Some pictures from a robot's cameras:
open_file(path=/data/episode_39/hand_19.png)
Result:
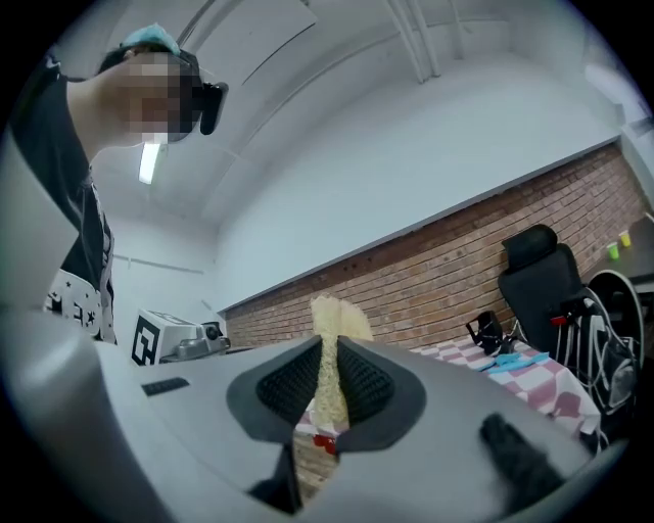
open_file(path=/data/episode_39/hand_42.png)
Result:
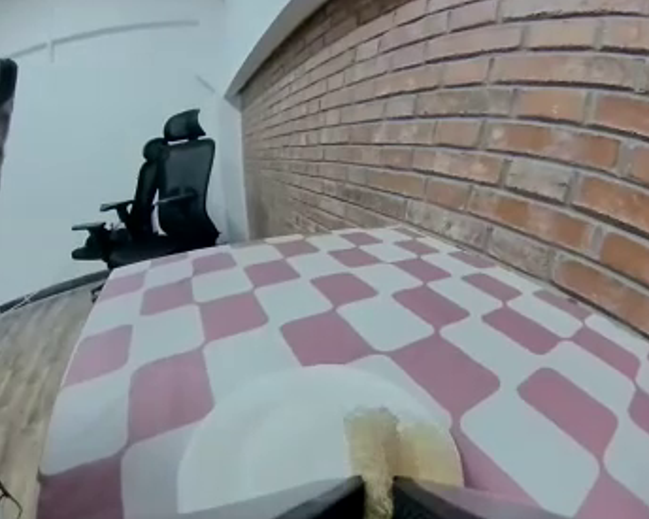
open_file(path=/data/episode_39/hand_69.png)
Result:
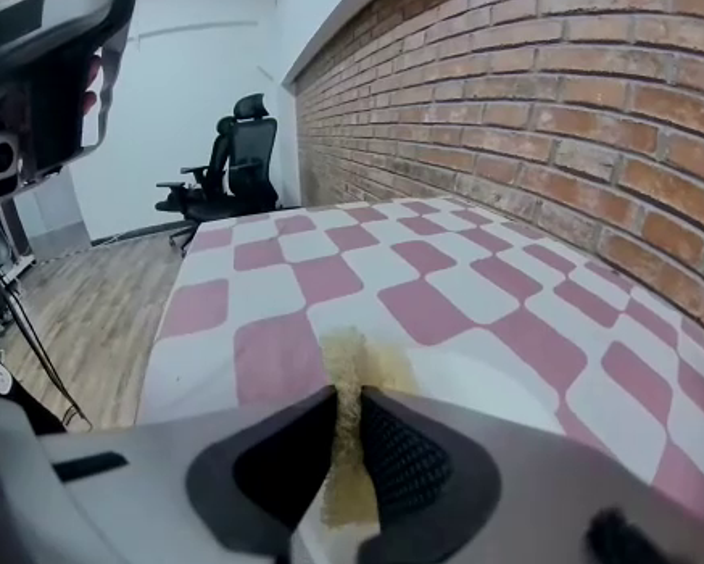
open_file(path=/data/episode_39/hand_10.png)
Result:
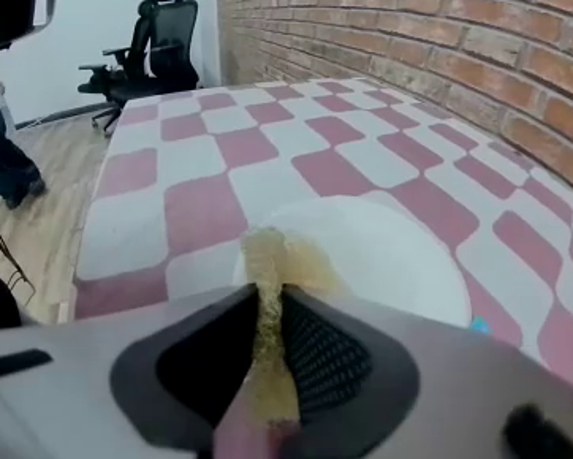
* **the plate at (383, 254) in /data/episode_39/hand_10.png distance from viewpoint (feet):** 0.6
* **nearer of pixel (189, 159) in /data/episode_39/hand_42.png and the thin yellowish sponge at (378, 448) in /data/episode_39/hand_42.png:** thin yellowish sponge at (378, 448) in /data/episode_39/hand_42.png
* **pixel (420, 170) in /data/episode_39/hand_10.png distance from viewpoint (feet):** 0.9
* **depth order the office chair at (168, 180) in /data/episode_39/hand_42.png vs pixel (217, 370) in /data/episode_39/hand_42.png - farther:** office chair at (168, 180) in /data/episode_39/hand_42.png
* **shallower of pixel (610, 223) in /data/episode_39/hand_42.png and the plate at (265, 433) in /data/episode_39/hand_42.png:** plate at (265, 433) in /data/episode_39/hand_42.png
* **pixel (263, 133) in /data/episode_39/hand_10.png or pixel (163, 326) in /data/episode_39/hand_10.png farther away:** pixel (263, 133) in /data/episode_39/hand_10.png
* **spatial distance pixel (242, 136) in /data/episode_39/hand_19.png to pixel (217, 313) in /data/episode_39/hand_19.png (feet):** 8.9
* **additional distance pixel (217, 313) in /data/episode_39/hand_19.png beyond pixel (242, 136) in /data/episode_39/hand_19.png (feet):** 2.3
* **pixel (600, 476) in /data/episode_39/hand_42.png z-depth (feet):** 0.3
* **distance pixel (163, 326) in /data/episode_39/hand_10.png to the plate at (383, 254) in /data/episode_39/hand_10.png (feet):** 0.5
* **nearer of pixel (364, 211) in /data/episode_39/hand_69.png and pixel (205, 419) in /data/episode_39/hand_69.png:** pixel (205, 419) in /data/episode_39/hand_69.png
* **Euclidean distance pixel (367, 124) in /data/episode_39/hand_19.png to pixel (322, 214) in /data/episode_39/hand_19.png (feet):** 3.3
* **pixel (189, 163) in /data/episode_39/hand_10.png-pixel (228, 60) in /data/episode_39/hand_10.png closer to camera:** pixel (189, 163) in /data/episode_39/hand_10.png
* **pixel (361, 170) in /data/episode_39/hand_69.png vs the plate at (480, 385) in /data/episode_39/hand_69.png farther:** pixel (361, 170) in /data/episode_39/hand_69.png
